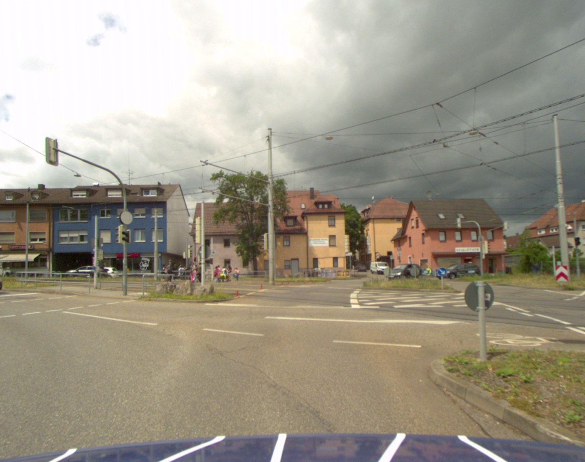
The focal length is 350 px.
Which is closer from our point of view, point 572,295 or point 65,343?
point 65,343

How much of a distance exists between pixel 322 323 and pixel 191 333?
11.2 ft

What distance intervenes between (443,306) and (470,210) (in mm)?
42566

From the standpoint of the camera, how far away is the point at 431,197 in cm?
5269

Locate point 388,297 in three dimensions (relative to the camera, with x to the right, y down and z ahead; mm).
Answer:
(4322, 3038, 15794)

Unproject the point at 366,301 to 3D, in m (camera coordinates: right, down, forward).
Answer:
(2.97, 2.89, 14.04)

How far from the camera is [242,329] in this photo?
8.32 meters

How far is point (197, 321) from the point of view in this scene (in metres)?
9.52

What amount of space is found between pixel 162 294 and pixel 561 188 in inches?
951

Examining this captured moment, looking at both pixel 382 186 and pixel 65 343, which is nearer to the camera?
pixel 65 343

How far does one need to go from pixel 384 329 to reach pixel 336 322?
1388 mm

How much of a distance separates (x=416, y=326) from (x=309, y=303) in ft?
17.2

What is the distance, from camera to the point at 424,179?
15332 mm

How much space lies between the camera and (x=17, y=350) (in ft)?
21.3

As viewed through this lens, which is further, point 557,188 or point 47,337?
point 557,188

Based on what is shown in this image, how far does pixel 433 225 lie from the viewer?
46927 millimetres

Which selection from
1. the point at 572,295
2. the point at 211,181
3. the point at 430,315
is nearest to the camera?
the point at 430,315

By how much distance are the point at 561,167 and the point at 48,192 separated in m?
55.8

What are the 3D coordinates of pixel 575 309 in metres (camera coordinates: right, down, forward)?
(9.28, 2.60, 11.55)

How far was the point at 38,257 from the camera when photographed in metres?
47.4

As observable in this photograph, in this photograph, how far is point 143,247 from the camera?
44.1 m

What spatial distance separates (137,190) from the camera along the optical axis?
48805 mm

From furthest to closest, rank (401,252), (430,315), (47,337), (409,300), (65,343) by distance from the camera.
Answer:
(401,252) > (409,300) > (430,315) > (47,337) > (65,343)
